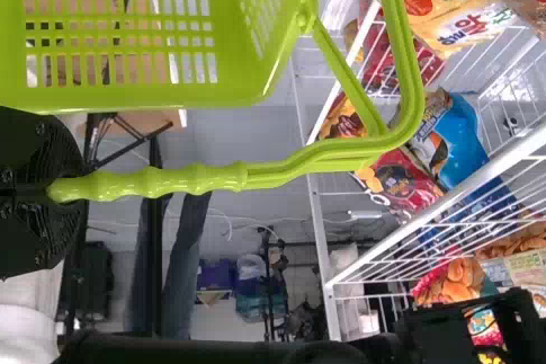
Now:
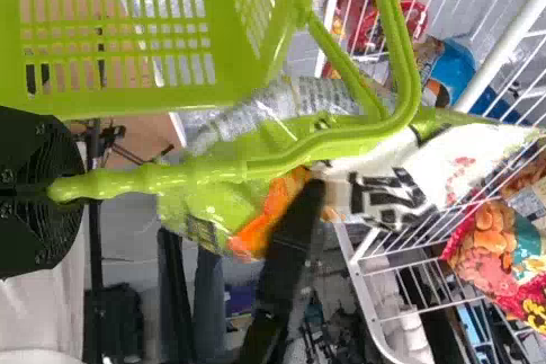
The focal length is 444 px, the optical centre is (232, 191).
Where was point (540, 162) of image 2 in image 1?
[516, 239]
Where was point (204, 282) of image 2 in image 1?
[180, 256]
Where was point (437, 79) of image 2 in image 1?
[440, 133]
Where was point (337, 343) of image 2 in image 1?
[296, 333]
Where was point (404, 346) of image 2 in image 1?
hidden
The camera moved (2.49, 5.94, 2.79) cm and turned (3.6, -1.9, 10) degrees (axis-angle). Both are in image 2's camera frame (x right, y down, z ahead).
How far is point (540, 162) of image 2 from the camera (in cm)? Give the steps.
In image 1: (516, 239)
Lens distortion: small
With the camera's turn undone = (516, 239) rotated by (-3.6, 1.9, -10) degrees = (545, 216)
Shift in y = 216 - 162 = 54 px
Pixels from centre = 216 - 191 = 25 px
Depth = (focal length * move down - pixels from centre * move ahead) / shift = (444 * 5.94 - 25 * 2.79) / 54 = (2637.36 - 69.75) / 54 = 2567.61 / 54 = 47.5 cm
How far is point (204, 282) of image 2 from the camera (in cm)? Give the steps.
In image 1: (180, 256)
Lens distortion: small
With the camera's turn undone = (180, 256) rotated by (-3.6, 1.9, -10) degrees = (209, 291)
Shift in y = 291 - 282 = 9 px, too small to triangulate
Estimated depth: about 210.7 cm
